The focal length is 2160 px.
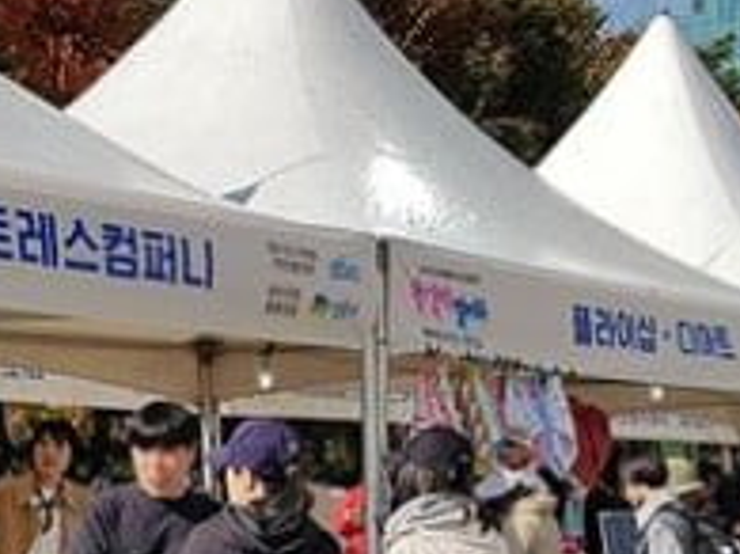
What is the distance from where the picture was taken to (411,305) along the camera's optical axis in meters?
9.59

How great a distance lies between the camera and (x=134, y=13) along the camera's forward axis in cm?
2110

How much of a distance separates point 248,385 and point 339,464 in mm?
13108

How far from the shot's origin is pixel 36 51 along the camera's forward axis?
19.4 meters

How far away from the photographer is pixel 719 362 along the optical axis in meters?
11.9

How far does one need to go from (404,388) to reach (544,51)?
1462 cm

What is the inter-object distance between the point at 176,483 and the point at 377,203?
163 inches

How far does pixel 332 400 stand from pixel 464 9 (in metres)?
11.1

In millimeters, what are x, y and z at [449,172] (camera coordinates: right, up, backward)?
(390, 517, -10903)

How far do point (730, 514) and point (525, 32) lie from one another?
1231 cm

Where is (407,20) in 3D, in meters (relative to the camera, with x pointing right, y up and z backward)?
(0.43, 3.01, -25.83)

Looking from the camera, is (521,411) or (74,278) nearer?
(74,278)

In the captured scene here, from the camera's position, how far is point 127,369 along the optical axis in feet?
41.0

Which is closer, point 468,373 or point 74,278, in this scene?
point 74,278

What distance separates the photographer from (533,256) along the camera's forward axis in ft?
35.1

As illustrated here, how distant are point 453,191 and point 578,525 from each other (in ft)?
8.18

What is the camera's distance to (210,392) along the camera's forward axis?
12.6 meters

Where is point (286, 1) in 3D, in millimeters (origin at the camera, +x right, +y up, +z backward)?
(-456, 1484, -11773)

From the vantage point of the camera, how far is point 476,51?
26.1m

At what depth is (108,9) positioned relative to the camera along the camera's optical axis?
20186 millimetres
